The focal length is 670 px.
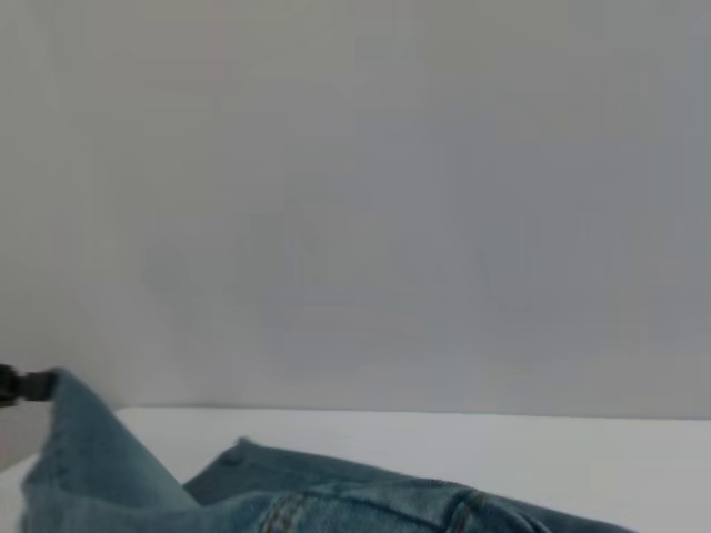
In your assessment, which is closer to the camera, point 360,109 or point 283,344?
point 360,109

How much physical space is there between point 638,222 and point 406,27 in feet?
0.607

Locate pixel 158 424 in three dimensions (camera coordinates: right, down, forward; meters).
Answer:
(-0.246, 0.189, 0.814)

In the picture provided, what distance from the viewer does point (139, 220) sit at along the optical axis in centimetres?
71.4

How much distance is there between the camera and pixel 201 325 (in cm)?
75.0

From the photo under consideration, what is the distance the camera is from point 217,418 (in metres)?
0.764

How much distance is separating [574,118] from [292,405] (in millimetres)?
434

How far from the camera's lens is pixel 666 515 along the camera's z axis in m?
0.356

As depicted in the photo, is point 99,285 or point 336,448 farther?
point 99,285

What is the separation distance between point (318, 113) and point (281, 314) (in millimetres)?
230

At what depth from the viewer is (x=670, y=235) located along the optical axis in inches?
15.52

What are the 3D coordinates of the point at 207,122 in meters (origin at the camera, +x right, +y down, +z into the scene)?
(-0.133, -0.125, 0.578)

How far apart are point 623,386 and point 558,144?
0.170 meters

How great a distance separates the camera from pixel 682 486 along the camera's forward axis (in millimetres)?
374

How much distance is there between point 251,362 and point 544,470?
0.370 m

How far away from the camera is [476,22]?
398 mm

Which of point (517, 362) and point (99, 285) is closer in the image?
point (517, 362)

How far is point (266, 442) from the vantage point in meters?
0.646

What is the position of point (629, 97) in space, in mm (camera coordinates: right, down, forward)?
(146, -94, 373)

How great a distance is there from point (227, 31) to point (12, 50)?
1.051 feet

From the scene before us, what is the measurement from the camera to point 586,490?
1.314 feet
